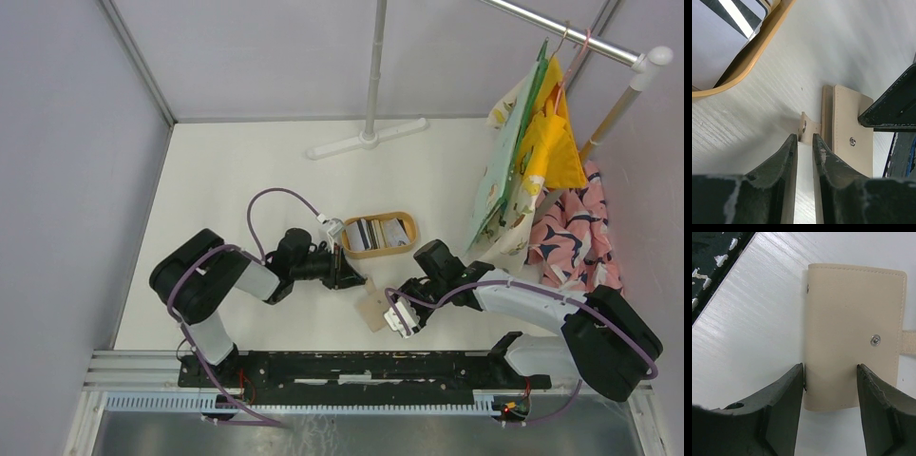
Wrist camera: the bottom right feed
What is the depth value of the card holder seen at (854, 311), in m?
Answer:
~0.144 meters
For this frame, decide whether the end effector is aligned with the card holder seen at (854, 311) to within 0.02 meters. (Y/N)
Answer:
N
